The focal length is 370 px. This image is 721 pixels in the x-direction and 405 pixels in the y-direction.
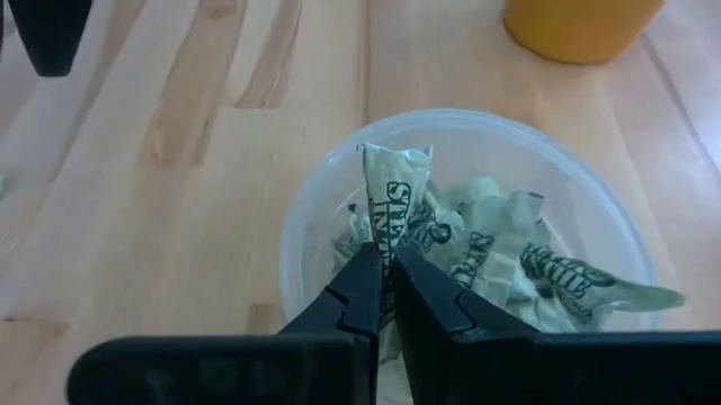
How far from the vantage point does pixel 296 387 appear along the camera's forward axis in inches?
1.46

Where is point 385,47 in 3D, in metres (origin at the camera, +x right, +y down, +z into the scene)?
(0.021, -0.113, 0.272)

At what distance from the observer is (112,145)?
9.02 inches

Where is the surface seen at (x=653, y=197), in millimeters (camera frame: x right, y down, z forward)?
(171, -1, 210)

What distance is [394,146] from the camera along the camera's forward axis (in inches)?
5.16

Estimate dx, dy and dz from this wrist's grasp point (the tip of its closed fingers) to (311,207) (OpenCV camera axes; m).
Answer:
(-0.025, -0.016, 0.005)

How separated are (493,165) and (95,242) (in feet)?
0.676

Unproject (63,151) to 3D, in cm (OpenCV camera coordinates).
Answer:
(-18.4, -3.0, 22.7)

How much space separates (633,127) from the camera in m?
0.235

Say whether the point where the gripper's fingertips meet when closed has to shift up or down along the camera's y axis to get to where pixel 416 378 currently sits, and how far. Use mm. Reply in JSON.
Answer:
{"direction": "down", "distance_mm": 21}

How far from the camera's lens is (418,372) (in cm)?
7.8

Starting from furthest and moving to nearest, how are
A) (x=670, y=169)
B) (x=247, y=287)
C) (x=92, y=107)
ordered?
(x=92, y=107) → (x=670, y=169) → (x=247, y=287)

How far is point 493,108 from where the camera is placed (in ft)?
0.798

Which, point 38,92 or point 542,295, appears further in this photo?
point 38,92

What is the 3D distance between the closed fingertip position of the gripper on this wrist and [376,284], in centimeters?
3.1

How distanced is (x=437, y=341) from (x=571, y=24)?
257 mm

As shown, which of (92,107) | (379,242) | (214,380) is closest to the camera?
(214,380)

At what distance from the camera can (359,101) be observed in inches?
9.71

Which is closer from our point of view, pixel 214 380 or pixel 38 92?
pixel 214 380

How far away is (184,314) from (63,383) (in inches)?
2.24

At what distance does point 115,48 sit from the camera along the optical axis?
273 mm

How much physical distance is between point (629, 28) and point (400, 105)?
0.158m

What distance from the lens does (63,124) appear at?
0.238 m

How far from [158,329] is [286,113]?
0.477 feet

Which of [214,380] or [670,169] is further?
[670,169]

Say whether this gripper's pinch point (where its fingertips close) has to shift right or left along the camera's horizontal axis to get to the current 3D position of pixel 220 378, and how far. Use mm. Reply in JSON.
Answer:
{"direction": "left", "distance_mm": 24}
